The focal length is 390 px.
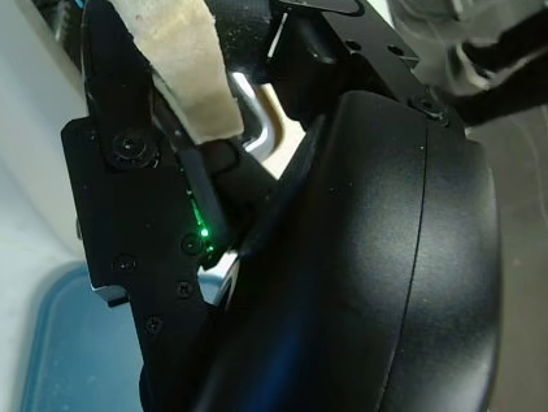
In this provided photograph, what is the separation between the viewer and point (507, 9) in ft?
7.422

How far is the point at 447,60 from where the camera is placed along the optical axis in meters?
1.910

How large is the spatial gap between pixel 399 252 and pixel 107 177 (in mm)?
55

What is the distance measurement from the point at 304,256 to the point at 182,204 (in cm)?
2.9

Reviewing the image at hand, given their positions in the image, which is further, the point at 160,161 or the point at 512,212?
the point at 512,212

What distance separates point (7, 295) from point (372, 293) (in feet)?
1.061

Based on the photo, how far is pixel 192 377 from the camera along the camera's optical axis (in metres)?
0.068

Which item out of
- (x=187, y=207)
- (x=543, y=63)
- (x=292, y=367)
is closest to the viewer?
(x=292, y=367)

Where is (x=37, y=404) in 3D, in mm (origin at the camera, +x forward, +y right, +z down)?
(287, -181, 153)

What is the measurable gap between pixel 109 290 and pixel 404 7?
206.9cm

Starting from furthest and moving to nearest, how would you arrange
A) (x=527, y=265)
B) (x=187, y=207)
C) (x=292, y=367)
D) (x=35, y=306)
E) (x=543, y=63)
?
(x=527, y=265) → (x=543, y=63) → (x=35, y=306) → (x=187, y=207) → (x=292, y=367)

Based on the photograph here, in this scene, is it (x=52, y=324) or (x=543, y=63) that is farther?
(x=543, y=63)

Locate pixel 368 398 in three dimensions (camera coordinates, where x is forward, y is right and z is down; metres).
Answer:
(0.054, 0.012, 0.025)

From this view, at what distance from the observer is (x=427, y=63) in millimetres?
1836

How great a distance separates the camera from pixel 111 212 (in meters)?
0.073

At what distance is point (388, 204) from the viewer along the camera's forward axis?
0.212ft

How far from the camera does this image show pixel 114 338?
325 millimetres

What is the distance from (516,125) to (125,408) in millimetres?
2314

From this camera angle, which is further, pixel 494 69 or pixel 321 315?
pixel 494 69

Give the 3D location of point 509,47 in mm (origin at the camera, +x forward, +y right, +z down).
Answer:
(1717, 978, -665)

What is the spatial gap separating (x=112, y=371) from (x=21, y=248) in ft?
0.414

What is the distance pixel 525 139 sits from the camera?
2138 millimetres

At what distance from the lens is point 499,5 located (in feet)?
7.292
